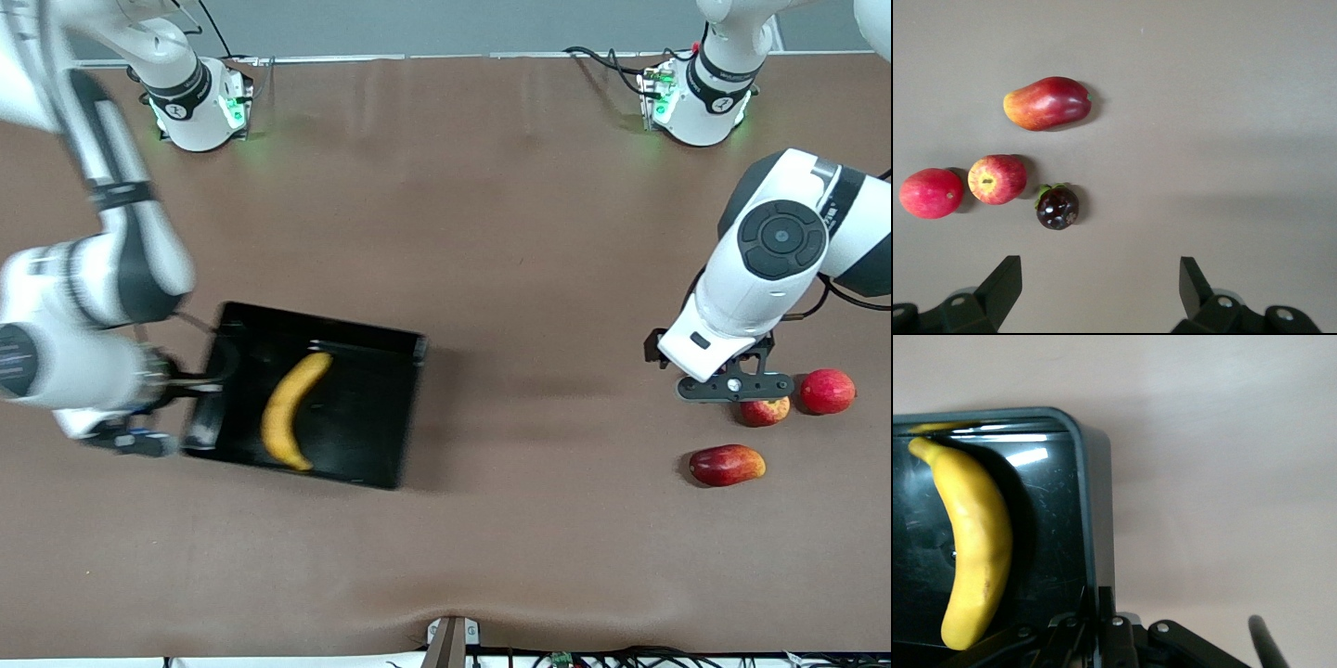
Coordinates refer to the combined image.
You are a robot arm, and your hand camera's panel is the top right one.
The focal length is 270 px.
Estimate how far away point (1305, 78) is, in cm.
33.6
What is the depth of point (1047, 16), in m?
0.375
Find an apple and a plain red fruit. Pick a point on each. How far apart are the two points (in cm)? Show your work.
Apple: pixel (997, 180), depth ≈ 35.5 cm
Plain red fruit: pixel (932, 192), depth ≈ 37.5 cm
Offset across the image ≈ 10.3 cm
Depth offset = 37.5 - 35.5 = 2.0 cm
Straight-line distance = sqrt(offset across the image^2 + depth offset^2) = sqrt(10.3^2 + 2.0^2) = 10.5 cm
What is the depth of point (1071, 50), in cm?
37.7
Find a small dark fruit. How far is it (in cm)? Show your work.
Position in the image: (1057, 208)
Opposite edges: (1039, 220), (1076, 195)
Span in pixels = sqrt((1076 - 1039)^2 + (220 - 195)^2) = 45 px
Physical span ≈ 6.0 cm
Depth = focal length * physical span / span in pixels = 270 * 6.0 / 45 = 36.0 cm
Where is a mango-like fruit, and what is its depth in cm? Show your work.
Position in the image: (1047, 103)
Opposite edges: (1007, 115), (1088, 92)
Span in pixels = sqrt((1088 - 1007)^2 + (115 - 92)^2) = 84 px
Physical span ≈ 11.3 cm
Depth = focal length * physical span / span in pixels = 270 * 11.3 / 84 = 36.3 cm
